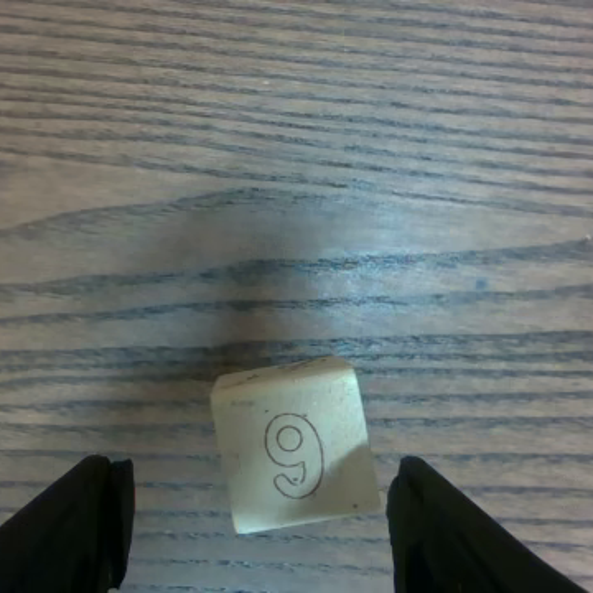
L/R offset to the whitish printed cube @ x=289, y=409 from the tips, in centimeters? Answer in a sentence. It's 1.1 cm right.
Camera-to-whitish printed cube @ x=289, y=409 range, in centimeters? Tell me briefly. 11.1 cm from the camera.
